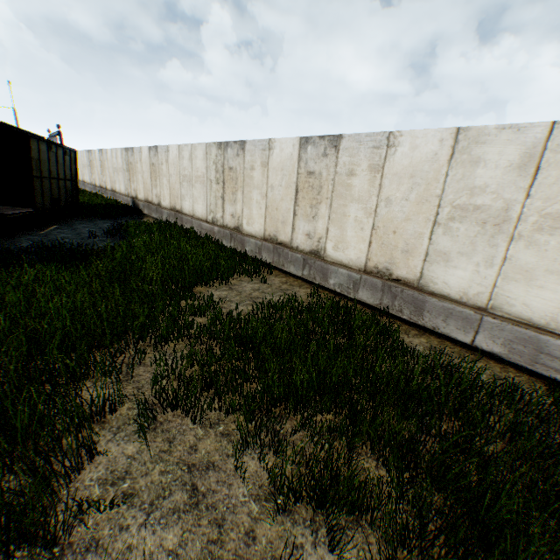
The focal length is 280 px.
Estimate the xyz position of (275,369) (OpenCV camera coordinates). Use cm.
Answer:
(-6, 120, 375)

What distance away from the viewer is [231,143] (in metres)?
9.38

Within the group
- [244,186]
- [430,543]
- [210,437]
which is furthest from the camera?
[244,186]

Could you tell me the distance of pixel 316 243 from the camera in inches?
293

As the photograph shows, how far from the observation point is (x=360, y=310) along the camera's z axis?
240 inches

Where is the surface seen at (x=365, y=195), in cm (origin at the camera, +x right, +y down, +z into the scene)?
(188, -186, 617)

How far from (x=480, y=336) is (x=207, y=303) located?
520 cm

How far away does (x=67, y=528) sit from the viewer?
2.15 m

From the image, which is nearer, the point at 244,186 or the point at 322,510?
the point at 322,510

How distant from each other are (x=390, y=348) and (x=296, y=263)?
13.2 ft

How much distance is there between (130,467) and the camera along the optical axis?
2.71 metres

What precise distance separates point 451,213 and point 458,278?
118cm

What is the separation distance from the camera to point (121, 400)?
3.48 meters

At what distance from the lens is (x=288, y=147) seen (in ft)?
24.8

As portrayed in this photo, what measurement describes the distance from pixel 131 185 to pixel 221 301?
15.5m

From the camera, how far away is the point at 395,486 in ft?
8.29

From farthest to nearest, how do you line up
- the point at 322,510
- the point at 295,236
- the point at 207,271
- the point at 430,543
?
the point at 295,236 → the point at 207,271 → the point at 322,510 → the point at 430,543

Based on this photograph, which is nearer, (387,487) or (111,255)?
(387,487)

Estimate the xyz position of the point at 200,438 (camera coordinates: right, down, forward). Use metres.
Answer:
(-0.87, 1.74, 3.07)

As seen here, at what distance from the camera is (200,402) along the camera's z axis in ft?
11.6

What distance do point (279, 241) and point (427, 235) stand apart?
166 inches

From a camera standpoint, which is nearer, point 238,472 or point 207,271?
point 238,472

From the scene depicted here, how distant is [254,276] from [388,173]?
14.5 feet
